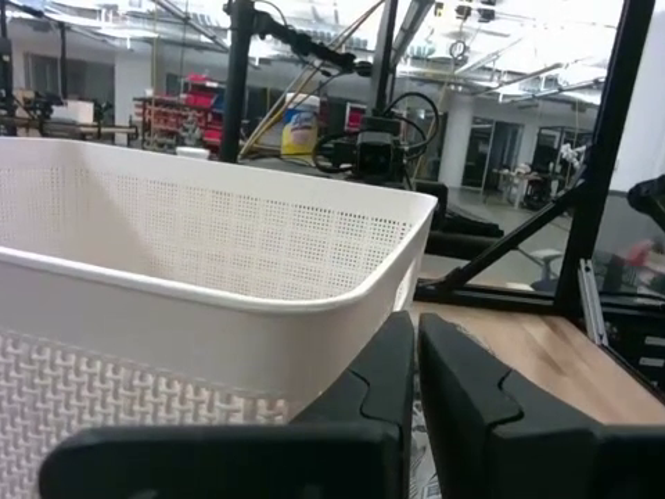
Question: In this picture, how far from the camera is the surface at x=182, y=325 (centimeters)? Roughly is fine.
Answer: 11 centimetres

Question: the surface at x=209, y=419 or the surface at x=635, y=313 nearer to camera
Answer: the surface at x=209, y=419

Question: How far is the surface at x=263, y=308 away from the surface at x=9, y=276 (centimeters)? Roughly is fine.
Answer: 6 centimetres

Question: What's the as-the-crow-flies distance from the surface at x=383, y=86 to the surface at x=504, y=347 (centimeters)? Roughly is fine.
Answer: 65 centimetres

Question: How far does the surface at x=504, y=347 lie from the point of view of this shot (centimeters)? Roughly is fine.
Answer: 63 centimetres

